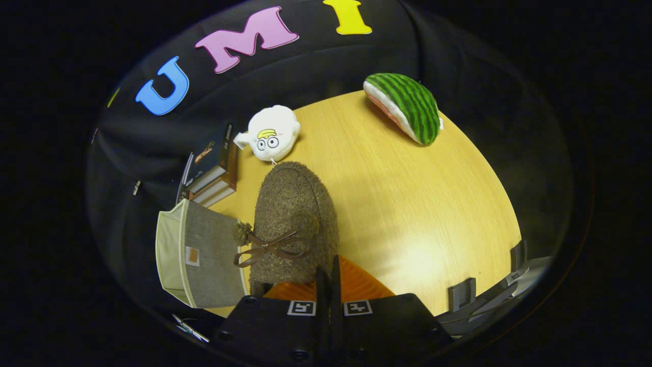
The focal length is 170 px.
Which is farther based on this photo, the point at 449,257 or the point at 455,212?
the point at 455,212

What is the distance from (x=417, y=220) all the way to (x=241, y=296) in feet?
1.38

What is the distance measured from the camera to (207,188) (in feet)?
1.30

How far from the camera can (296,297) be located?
0.08 metres

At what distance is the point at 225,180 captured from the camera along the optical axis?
0.41 m

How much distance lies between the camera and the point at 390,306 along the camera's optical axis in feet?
0.19

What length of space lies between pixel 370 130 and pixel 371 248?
1.108 ft

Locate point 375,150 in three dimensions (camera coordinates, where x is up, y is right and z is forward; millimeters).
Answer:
(109, 107, 381)

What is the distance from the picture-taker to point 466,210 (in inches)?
9.54

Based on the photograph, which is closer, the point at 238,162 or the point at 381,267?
the point at 381,267

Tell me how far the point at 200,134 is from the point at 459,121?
4.245ft

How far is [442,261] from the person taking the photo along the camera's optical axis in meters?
0.22

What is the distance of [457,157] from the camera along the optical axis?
0.972 ft

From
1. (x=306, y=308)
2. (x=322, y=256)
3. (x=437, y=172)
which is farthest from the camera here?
(x=437, y=172)

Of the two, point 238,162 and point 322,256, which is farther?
point 238,162

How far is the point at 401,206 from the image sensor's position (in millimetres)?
298

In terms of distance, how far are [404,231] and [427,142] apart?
0.23 m

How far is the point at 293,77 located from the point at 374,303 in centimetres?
77.1

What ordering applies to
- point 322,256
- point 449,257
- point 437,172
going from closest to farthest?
point 322,256 → point 449,257 → point 437,172

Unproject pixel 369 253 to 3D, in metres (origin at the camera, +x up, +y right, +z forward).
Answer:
(-0.130, 0.069, 0.277)

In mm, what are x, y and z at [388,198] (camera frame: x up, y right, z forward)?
(-18, 114, 315)

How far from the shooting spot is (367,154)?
1.258 ft

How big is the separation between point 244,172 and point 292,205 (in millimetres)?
426
